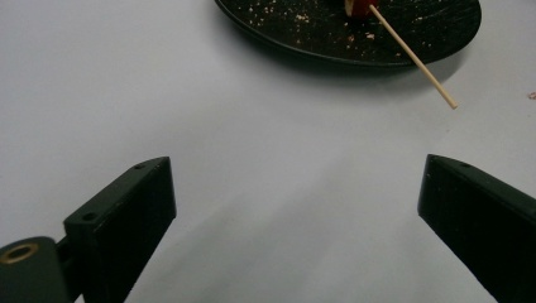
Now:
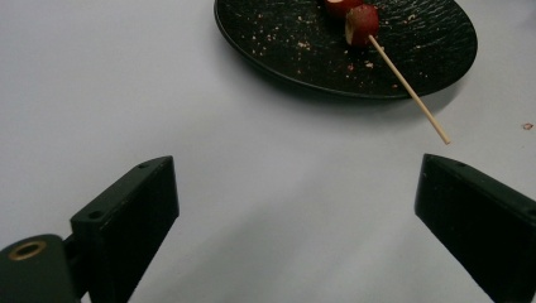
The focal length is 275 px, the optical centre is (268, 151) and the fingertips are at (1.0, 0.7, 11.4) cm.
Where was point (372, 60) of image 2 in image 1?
[373, 32]
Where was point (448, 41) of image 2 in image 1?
[450, 11]
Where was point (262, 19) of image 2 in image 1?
out of view
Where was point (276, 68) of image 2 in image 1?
[274, 37]
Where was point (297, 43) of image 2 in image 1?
[296, 16]
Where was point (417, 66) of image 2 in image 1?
[420, 36]
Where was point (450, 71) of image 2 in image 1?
[454, 40]
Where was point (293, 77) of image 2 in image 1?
[293, 46]
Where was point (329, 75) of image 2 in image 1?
[329, 45]
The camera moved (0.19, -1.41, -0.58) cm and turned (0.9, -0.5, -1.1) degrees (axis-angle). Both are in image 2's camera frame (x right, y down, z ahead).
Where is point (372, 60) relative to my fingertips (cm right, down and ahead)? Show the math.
Match in image 1: (373, 32)
Lens distortion: small
Without the rotation = (373, 32) rotated by (-0.9, 0.5, 1.1) degrees = (377, 39)
Shift in y = 39 - 60 = -21 px
Pixels from centre = 39 - 151 = -112 px
Depth = (focal length · move down - pixels from centre · move ahead) / shift = (275 · (-1.41) - (-112) · (-0.58)) / (-21) = (-387.75 - 64.96) / (-21) = -452.71 / (-21) = 21.6 cm
Right of the camera = (x - centre x) · depth / focal length = (372 - 268) · 21.6 / 275 = 8.2 cm
Down from the camera = (y - centre y) · depth / focal length = (60 - 151) · 21.6 / 275 = -7.1 cm
Offset = (right, down, depth) - fingertips = (8.2, -7.1, 21.6) - (1.0, 0.7, 11.4) = (7.2, -7.8, 10.2) cm
Would closing now pinch that exact spot? no
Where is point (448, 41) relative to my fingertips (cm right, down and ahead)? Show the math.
Match in image 1: (450, 11)
Lens distortion: small
Without the rotation = (450, 11) rotated by (-0.9, 0.5, 1.1) degrees = (455, 19)
Shift in y = 19 - 41 = -22 px
Pixels from centre = 19 - 151 = -132 px
Depth = (focal length · move down - pixels from centre · move ahead) / shift = (275 · (-1.41) - (-132) · (-0.58)) / (-22) = (-387.75 - 76.56) / (-22) = -464.31 / (-22) = 21.1 cm
Right of the camera ≈ 13.9 cm
Down from the camera ≈ -8.6 cm
Offset = (right, down, depth) - fingertips = (13.9, -8.6, 21.1) - (1.0, 0.7, 11.4) = (12.9, -9.3, 9.7) cm
Would closing now pinch that exact spot? no
